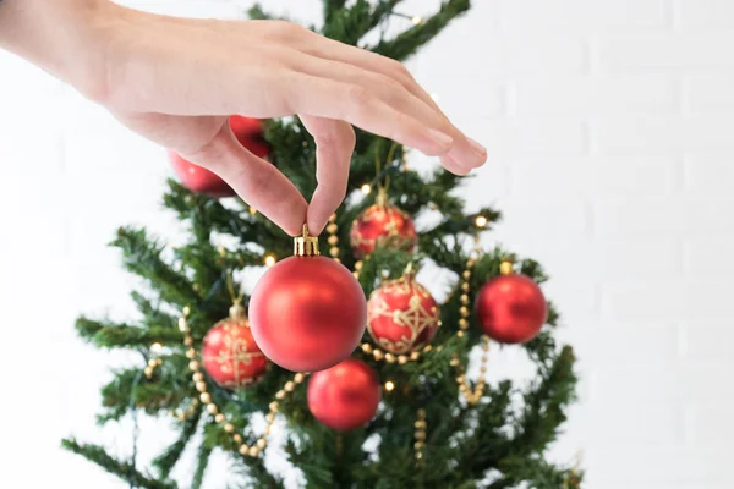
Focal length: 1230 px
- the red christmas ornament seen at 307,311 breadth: 6.6 centimeters
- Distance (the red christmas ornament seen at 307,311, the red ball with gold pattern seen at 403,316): 24.3 centimeters
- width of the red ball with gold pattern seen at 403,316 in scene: 6.2 centimeters
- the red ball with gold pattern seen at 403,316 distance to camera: 91.8 centimeters
